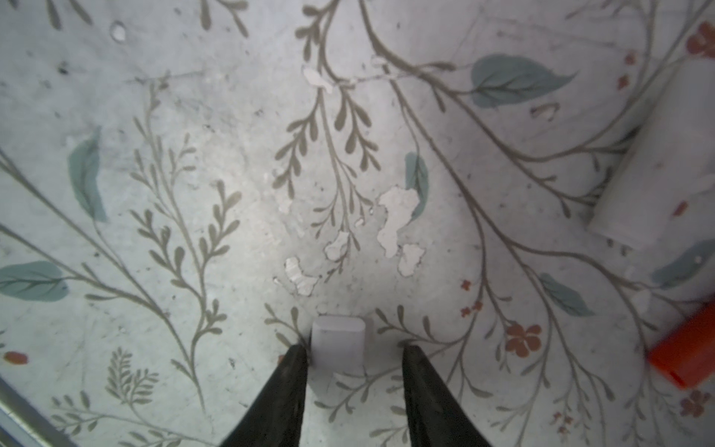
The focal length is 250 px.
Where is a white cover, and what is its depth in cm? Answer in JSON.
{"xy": [339, 342], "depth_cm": 9.2}
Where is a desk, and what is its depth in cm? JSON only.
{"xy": [174, 116], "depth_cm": 7.6}
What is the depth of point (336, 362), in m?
0.094
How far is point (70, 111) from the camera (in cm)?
7.5
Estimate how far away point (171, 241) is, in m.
0.086
